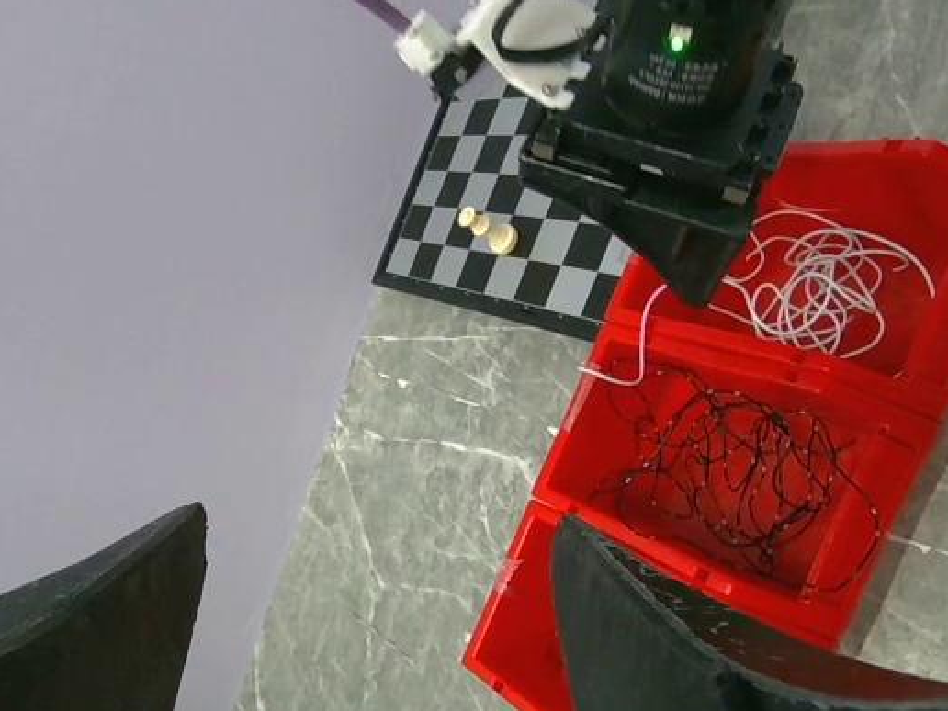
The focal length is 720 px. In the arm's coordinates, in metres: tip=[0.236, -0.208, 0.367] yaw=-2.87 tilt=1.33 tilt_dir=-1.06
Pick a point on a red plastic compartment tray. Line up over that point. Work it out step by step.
Red plastic compartment tray: pixel (805, 599)
Where the gripper would land: (860, 635)
Offset right in the image ≈ -0.010 m
Offset up in the image ≈ 0.015 m
Image right, in the arm's axes = (cos(yaw), sin(yaw)) = (cos(-2.87), sin(-2.87)) = (-0.963, -0.268)
Image up, in the arm's axes = (-sin(yaw), cos(yaw)) = (0.268, -0.963)
Move = offset right × image right + offset up × image up = -0.010 × (-0.963, -0.268) + 0.015 × (0.268, -0.963) = (0.014, -0.012) m
Target = tip + move = (0.236, -0.208) + (0.014, -0.012) = (0.250, -0.220) m
Distance to move = √(0.014² + (-0.012)²) = 0.018 m
Lined up before moving (within 0.02 m)? 0.018 < 0.02, so yes
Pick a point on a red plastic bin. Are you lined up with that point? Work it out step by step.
Red plastic bin: pixel (915, 193)
Where the gripper would land: (860, 635)
Offset right in the image ≈ 0.078 m
Offset up in the image ≈ 0.214 m
Image right, in the arm's axes = (cos(yaw), sin(yaw)) = (cos(-2.87), sin(-2.87)) = (-0.963, -0.268)
Image up, in the arm's axes = (-sin(yaw), cos(yaw)) = (0.268, -0.963)
Move = offset right × image right + offset up × image up = 0.078 × (-0.963, -0.268) + 0.214 × (0.268, -0.963) = (-0.018, -0.227) m
Target = tip + move = (0.236, -0.208) + (-0.018, -0.227) = (0.218, -0.435) m
Distance to move = √((-0.018)² + (-0.227)²) = 0.228 m
Lined up (within 0.02 m)? 0.228 ≥ 0.02, so no
